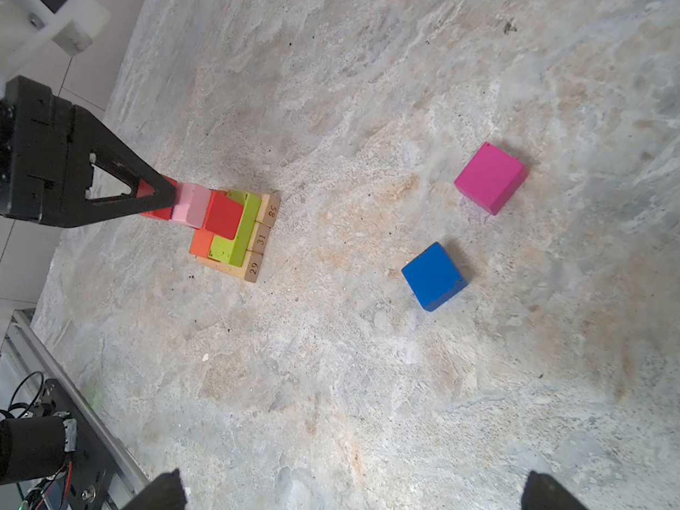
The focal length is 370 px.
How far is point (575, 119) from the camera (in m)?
0.214
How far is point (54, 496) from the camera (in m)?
0.416
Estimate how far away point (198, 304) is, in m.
0.366
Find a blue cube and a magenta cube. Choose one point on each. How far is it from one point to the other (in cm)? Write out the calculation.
Blue cube: at (432, 275), depth ≈ 22.8 cm
Magenta cube: at (494, 173), depth ≈ 22.0 cm
Offset in the image plane ≈ 6.8 cm
Depth offset = 22.8 − 22.0 = 0.8 cm
Straight-line distance = √(offset in the image plane² + depth offset²) = √(6.8² + 0.8²) = 6.8 cm
